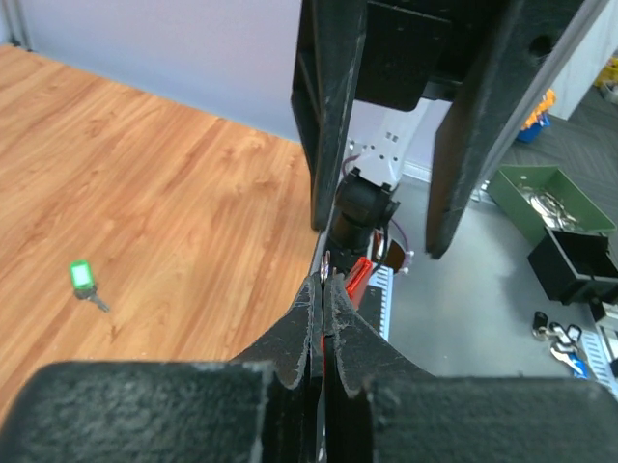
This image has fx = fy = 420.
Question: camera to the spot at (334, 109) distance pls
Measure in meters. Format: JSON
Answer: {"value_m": 0.145}

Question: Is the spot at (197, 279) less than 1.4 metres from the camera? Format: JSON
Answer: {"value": true}

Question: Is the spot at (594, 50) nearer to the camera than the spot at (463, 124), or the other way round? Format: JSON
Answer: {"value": "spot at (463, 124)"}

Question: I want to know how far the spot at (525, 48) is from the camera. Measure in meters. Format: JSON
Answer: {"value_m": 0.138}

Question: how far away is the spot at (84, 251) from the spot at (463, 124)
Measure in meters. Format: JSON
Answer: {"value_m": 0.548}

